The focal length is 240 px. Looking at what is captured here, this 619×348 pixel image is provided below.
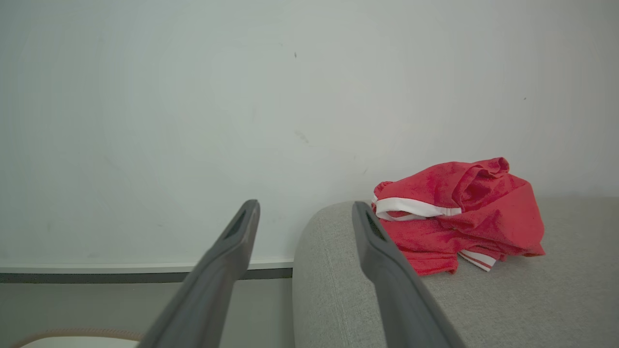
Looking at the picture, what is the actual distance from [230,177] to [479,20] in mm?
622

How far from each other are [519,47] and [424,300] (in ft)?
2.246

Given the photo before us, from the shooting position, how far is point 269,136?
1.702 ft

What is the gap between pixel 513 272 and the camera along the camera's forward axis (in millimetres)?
270

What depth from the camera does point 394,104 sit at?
0.514 metres

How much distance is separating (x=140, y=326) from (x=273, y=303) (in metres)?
0.323

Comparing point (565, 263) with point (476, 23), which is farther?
point (476, 23)

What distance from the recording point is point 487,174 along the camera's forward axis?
26.9 cm

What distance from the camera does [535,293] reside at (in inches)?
9.51

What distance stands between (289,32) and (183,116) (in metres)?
0.269

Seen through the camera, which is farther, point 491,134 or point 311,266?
point 491,134

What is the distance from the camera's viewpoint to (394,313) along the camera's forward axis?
0.065 meters

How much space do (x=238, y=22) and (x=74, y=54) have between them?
0.313m

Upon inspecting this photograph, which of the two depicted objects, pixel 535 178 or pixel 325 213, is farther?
pixel 535 178

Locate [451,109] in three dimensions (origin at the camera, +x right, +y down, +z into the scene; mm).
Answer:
(329, -191, 531)

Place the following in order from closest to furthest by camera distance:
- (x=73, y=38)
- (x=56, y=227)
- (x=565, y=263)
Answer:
(x=565, y=263), (x=73, y=38), (x=56, y=227)

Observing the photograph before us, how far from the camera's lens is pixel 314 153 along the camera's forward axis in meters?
0.549

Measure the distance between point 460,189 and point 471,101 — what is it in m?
0.383

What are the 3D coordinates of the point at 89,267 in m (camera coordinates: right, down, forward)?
(-0.598, 0.204, 0.615)

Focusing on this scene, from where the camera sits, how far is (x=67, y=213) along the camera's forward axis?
549 mm

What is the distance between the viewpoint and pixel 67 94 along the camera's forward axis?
0.436 meters

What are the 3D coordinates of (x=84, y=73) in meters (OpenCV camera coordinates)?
(-0.427, -0.228, 0.425)

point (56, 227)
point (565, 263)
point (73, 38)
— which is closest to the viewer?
point (565, 263)
